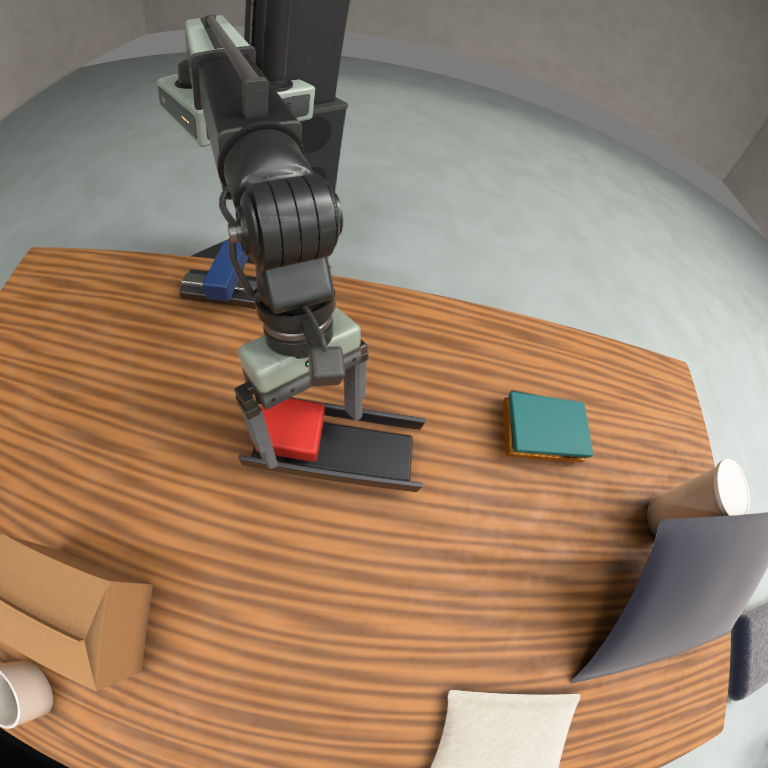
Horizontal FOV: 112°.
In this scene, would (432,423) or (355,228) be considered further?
(355,228)

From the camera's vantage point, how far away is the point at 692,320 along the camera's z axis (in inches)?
89.59

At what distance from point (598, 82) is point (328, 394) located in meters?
8.048

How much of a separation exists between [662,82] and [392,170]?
6977 millimetres

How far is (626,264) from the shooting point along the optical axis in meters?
2.382

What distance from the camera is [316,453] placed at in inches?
18.34

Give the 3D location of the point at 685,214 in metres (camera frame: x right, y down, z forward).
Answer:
(3.622, -2.036, 3.424)

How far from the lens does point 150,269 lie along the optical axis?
0.652 meters

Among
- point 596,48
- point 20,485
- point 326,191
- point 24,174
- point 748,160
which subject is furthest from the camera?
point 748,160

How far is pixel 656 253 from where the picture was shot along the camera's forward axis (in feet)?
8.604

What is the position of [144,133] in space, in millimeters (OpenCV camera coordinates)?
(-1892, -1978, 2247)

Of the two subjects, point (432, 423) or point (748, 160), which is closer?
point (432, 423)

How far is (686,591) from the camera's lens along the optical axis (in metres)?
0.381

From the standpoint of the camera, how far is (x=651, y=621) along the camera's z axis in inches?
15.32

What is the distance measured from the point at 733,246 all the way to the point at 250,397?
6.030 metres

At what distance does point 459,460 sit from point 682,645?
0.534 meters

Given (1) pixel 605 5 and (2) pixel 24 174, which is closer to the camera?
(2) pixel 24 174

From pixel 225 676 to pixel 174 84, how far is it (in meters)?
1.151

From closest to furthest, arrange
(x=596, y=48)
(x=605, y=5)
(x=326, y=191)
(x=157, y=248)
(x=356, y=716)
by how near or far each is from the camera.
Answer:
(x=326, y=191), (x=356, y=716), (x=157, y=248), (x=605, y=5), (x=596, y=48)

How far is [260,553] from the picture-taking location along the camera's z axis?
464mm

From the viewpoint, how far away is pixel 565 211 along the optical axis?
8.342 feet

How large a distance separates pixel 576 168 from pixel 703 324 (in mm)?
1907

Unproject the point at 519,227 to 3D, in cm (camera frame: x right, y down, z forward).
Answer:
(86.6, -100.1, 227.1)
